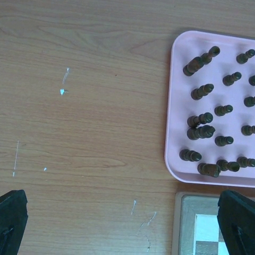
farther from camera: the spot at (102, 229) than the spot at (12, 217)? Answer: Yes
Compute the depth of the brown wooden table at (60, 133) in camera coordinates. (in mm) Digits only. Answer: 276
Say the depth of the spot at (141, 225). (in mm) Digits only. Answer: 279
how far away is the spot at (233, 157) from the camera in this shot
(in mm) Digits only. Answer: 306
